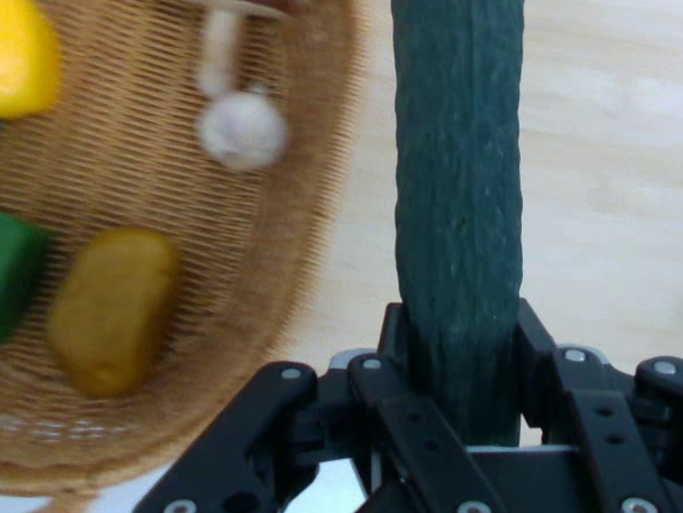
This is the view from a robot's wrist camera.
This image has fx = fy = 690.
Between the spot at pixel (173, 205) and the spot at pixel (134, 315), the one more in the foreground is the spot at pixel (134, 315).
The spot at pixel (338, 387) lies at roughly fifteen centimetres from the camera.
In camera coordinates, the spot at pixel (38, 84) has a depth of thirty-eight centimetres.
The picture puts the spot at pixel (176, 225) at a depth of forty-two centimetres.
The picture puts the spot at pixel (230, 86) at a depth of forty-one centimetres.
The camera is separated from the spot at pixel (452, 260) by seventeen centimetres.
